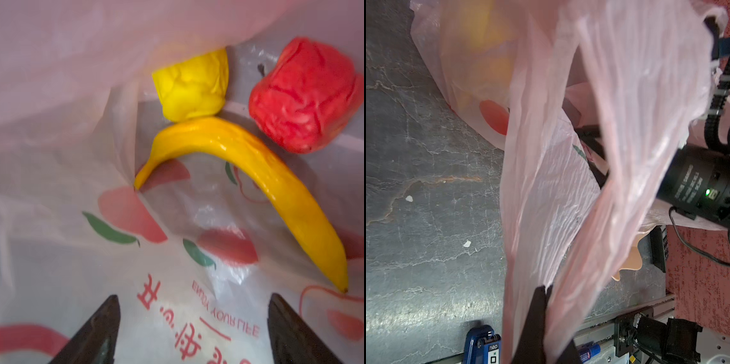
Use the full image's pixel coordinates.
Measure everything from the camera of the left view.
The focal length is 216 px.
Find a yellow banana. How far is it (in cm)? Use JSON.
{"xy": [253, 166], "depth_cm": 16.7}
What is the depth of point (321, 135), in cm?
14.4
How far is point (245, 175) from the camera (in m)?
0.192
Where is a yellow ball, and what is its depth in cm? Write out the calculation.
Position in the image: (193, 87)
Endpoints: (159, 99), (228, 78)
Size in the image = sqrt((228 - 159)^2 + (99 - 78)^2) = 72 px
Physical size: about 6.0 cm
Depth = focal length * physical size / size in the image = 216 * 6.0 / 72 = 18.0 cm
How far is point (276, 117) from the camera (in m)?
0.150
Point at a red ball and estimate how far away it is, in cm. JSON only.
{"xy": [306, 96], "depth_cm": 13.7}
